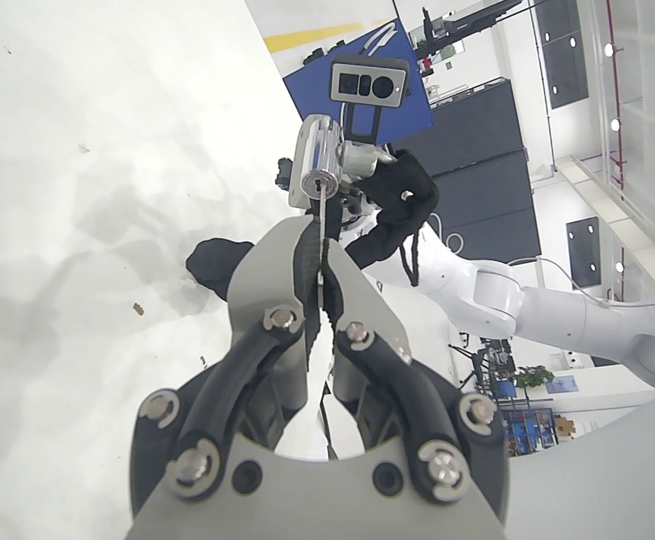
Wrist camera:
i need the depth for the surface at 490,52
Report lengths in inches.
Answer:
approximately 207.4 inches
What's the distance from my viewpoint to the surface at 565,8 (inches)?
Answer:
approximately 186.0 inches
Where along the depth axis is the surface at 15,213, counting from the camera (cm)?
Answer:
approximately 19.7 centimetres
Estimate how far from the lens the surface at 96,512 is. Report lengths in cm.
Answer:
approximately 20.6 centimetres
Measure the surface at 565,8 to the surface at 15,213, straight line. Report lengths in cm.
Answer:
approximately 730.6 centimetres
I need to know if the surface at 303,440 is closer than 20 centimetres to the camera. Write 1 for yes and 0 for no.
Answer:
0
